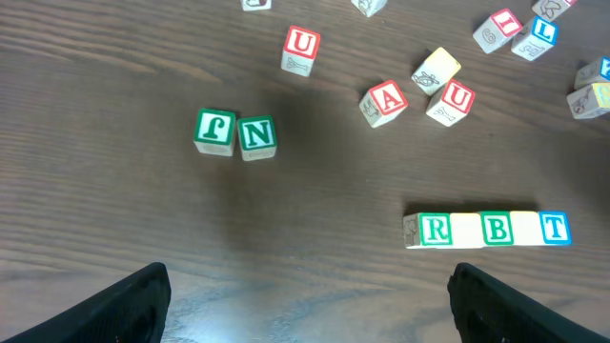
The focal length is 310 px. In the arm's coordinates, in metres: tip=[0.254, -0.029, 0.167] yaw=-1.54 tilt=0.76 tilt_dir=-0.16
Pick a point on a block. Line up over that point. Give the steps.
Block: at (214, 129)
Where the gripper would land: (268, 269)
Offset right in the picture ≈ -0.051 m
Offset up in the picture ≈ 0.110 m
Picture right, in the arm's axes = (cos(yaw), sin(yaw)) = (cos(-1.54), sin(-1.54)) = (0.031, -1.000)
Picture up, in the arm's axes = (-sin(yaw), cos(yaw)) = (1.000, 0.031)
Move = offset right · picture right + offset up · picture up = -0.051 · (0.031, -1.000) + 0.110 · (1.000, 0.031) = (0.108, 0.054) m
Target = tip + move = (0.254, -0.029) + (0.108, 0.054) = (0.362, 0.025) m
Length of the move = √(0.108² + 0.054²) = 0.121 m
Lined up to begin with (within 0.02 m)? 0.121 ≥ 0.02, so no
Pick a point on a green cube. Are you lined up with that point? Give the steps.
Green cube: at (257, 128)
Where the gripper would land: (268, 269)
Offset right in the picture ≈ -0.017 m
Offset up in the picture ≈ 0.114 m
Picture right, in the arm's axes = (cos(yaw), sin(yaw)) = (cos(-1.54), sin(-1.54)) = (0.031, -1.000)
Picture up, in the arm's axes = (-sin(yaw), cos(yaw)) = (1.000, 0.031)
Move = offset right · picture right + offset up · picture up = -0.017 · (0.031, -1.000) + 0.114 · (1.000, 0.031) = (0.113, 0.021) m
Target = tip + move = (0.254, -0.029) + (0.113, 0.021) = (0.367, -0.008) m
Length of the move = √(0.113² + 0.021²) = 0.115 m
Lined up (within 0.02 m)? 0.115 ≥ 0.02, so no
